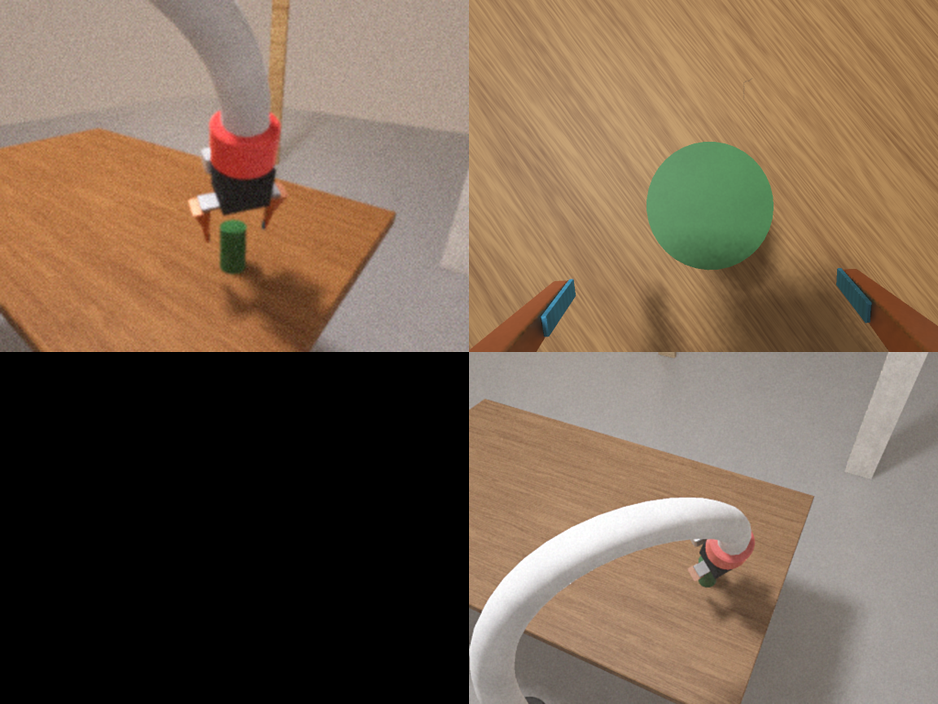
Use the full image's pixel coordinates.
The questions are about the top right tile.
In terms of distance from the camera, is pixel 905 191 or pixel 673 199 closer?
pixel 673 199

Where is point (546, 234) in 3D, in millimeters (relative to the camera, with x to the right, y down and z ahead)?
(-80, 30, 161)

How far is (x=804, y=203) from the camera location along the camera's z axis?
0.174 m

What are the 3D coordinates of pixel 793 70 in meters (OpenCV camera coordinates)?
(0.054, -0.063, 0.186)

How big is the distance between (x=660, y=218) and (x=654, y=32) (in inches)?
5.17

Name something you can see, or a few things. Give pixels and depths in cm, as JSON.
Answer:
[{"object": "cylinder", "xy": [710, 205], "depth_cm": 9.7}]

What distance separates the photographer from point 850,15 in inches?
7.66

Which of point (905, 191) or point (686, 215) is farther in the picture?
point (905, 191)

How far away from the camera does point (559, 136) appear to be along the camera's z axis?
0.169 metres

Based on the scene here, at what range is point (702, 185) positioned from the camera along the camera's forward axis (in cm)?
9.8

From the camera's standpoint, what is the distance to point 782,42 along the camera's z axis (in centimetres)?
18.8

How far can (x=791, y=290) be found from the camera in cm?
16.6

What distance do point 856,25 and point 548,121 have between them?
0.635 ft

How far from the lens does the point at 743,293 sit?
0.538 feet

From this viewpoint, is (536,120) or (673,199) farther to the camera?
(536,120)

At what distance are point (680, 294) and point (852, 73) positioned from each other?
0.163 m

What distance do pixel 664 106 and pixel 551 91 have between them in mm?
63

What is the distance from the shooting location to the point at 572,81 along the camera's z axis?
0.174 m
